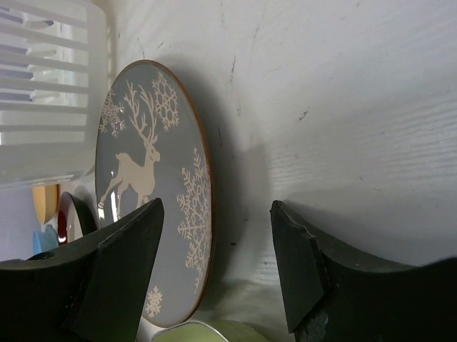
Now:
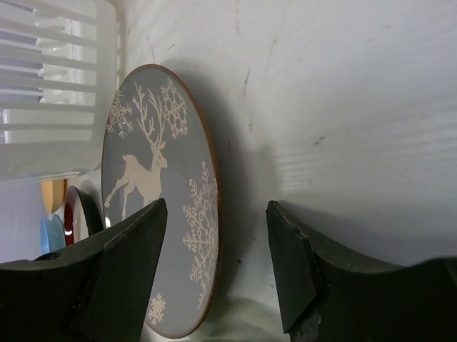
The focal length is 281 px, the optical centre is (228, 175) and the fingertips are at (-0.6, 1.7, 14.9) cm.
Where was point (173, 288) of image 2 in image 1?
[169, 279]
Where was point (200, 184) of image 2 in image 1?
[192, 171]
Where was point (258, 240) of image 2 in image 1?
[250, 221]
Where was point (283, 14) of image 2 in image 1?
[264, 3]
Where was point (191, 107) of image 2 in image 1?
[181, 97]
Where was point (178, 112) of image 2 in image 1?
[169, 104]
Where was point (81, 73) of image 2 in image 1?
[72, 75]
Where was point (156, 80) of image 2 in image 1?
[146, 75]
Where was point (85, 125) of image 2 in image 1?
[77, 127]
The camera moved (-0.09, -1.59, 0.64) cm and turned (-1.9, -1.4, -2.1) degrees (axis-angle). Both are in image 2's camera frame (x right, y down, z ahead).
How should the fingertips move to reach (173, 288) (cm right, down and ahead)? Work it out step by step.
In image 1: (169, 279)
Lens distortion: small
Without the rotation = (169, 279) rotated by (1.9, 1.4, 2.1) degrees = (173, 266)
Shift in y = 266 - 288 = -22 px
Pixels from centre = 266 - 175 = 91 px
Depth = (focal length * move down - pixels from centre * move ahead) / shift = (281 * (-1.59) - 91 * 0.64) / (-22) = (-446.79 - 58.24) / (-22) = -505.03 / (-22) = 23.0 cm
Right of the camera: about -4.6 cm
Down from the camera: about 9.4 cm
From the fingertips = (right, down, depth) - fingertips = (-4.6, 9.4, 23.0) - (-0.6, 1.7, 14.9) = (-4.0, 7.7, 8.1) cm
Between the fingers? no
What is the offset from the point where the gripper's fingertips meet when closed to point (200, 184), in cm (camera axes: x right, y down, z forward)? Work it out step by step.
In image 1: (192, 171)
Lens distortion: small
Without the rotation = (192, 171) rotated by (1.9, 1.4, 2.1) degrees = (199, 161)
Shift in y = 161 - 184 = -23 px
Pixels from centre = 161 - 175 = -14 px
Depth = (focal length * move down - pixels from centre * move ahead) / shift = (281 * (-1.59) - (-14) * 0.64) / (-23) = (-446.79 - (-8.96)) / (-23) = -437.83 / (-23) = 19.0 cm
Right of the camera = (x - centre x) * depth / focal length = (200 - 228) * 19.0 / 281 = -1.9 cm
Down from the camera = (y - centre y) * depth / focal length = (184 - 175) * 19.0 / 281 = 0.6 cm
From the fingertips = (right, down, depth) - fingertips = (-1.9, 0.6, 19.0) - (-0.6, 1.7, 14.9) = (-1.3, -1.1, 4.1) cm
Between the fingers? no
